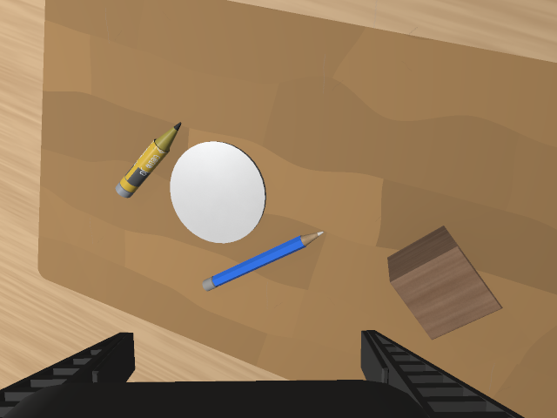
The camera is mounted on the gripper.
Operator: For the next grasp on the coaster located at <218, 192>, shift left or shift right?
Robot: Pretty sure it's left.
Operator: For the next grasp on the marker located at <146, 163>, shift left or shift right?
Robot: Pretty sure it's left.
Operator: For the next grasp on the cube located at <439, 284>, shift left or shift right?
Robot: Pretty sure it's right.
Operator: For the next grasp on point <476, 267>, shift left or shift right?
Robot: Pretty sure it's right.
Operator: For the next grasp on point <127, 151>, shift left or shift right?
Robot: Pretty sure it's left.
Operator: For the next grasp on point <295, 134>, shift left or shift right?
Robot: Pretty sure it's right.
